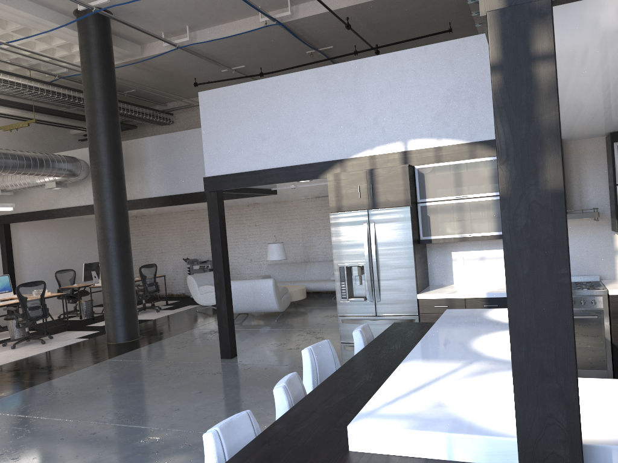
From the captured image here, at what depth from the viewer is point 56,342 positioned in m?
9.21

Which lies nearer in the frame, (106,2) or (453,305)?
(453,305)

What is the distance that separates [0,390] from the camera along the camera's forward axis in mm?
6374

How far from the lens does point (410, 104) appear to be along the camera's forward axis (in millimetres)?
5885

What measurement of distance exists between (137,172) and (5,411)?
530 cm

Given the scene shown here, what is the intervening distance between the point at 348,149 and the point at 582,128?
252 centimetres

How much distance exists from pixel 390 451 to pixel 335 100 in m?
4.99

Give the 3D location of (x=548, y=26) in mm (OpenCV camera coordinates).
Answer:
(607, -540, 1355)

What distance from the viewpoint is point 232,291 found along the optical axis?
31.0 feet

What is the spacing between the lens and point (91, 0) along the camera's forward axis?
8316mm

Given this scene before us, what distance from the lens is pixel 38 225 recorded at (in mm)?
12586

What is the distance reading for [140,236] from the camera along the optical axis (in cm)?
1482

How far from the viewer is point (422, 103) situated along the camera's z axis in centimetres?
584

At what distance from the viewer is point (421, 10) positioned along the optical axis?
923cm

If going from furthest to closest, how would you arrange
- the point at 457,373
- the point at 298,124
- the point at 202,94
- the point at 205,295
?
the point at 205,295
the point at 202,94
the point at 298,124
the point at 457,373

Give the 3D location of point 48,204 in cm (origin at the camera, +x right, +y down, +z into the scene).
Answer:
(-526, -72, 1081)

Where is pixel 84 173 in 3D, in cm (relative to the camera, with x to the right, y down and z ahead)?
(-402, -119, 957)

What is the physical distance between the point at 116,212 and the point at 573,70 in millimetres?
7612

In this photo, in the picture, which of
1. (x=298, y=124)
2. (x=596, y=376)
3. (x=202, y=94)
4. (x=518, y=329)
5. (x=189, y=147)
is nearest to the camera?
(x=518, y=329)

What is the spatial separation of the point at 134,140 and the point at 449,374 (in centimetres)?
878

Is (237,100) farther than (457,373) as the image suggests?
Yes

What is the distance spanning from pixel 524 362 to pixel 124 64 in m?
11.0

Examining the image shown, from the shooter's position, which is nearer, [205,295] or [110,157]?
[110,157]
